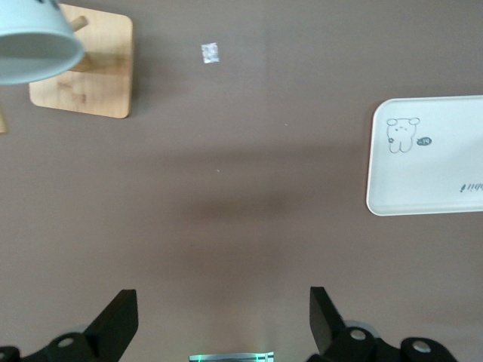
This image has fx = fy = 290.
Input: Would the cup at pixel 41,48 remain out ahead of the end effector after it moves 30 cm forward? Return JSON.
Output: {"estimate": false}
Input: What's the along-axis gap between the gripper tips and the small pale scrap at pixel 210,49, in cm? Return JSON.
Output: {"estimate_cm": 33.4}
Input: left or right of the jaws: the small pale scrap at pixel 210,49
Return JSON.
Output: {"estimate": "left"}
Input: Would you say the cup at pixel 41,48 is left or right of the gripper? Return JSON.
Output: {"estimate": "left"}
